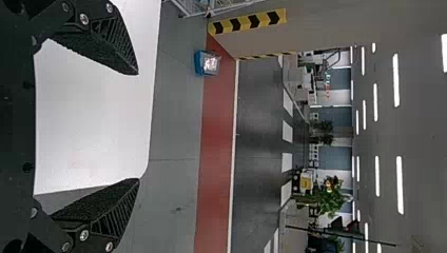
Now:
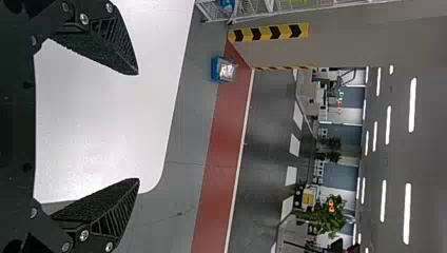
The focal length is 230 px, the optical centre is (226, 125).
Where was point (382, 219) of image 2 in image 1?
[377, 194]
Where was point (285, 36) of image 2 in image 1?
[264, 24]
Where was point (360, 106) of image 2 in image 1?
[347, 87]
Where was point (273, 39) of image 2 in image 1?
[253, 28]
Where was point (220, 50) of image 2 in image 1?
[202, 43]
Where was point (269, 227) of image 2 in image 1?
[270, 213]
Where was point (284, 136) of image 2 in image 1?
[276, 124]
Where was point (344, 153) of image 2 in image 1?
[336, 134]
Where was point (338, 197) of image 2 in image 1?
[335, 178]
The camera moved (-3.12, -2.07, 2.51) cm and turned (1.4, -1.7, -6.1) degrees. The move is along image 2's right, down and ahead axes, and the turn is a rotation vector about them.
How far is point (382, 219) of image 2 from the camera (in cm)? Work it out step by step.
In image 1: (377, 194)
Lens distortion: small
With the camera's turn undone = (377, 194) rotated by (-1.4, 1.7, 6.1) degrees = (380, 218)
Parallax in x = 380 - 382 = -2 px, too small to triangulate
Depth by eye ~ 666.7 cm
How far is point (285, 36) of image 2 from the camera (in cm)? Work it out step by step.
In image 1: (264, 24)
Lens distortion: small
With the camera's turn undone = (264, 24) rotated by (-1.4, 1.7, 6.1) degrees = (281, 35)
Parallax in x = 281 - 285 = -4 px, too small to triangulate
Depth by eye ~ 214.7 cm
